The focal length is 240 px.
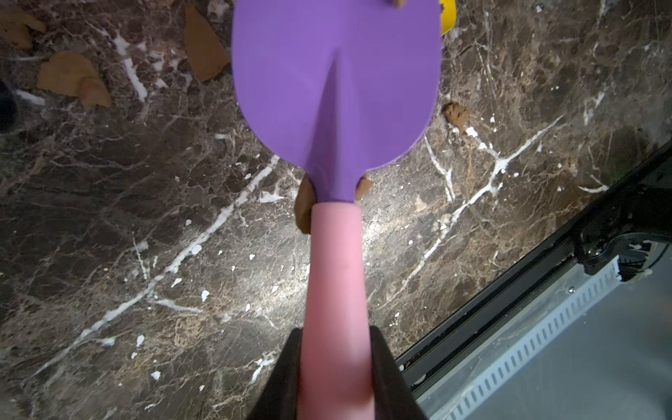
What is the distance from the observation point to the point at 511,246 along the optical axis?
0.899 feet

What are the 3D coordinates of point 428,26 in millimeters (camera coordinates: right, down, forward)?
(34, -56, 80)

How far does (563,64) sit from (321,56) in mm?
334

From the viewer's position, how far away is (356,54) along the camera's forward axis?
0.08m

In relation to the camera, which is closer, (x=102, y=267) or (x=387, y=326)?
(x=102, y=267)

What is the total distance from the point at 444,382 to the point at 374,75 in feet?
1.05

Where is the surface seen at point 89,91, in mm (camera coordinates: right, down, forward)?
(-149, -65, 145)

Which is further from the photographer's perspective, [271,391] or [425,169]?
[425,169]

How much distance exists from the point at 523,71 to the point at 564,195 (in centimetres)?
15.2

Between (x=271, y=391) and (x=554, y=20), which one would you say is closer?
(x=271, y=391)

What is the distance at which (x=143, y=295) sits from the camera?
177 mm

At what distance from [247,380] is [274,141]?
0.21 metres

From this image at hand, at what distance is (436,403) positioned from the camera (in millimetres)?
269

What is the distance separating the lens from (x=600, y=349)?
346 mm

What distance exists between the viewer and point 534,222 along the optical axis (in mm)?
280

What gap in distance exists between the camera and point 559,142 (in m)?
0.27

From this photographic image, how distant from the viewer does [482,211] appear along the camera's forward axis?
10.04 inches

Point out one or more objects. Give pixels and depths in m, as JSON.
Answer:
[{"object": "trowel", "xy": [336, 72], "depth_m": 0.079}]
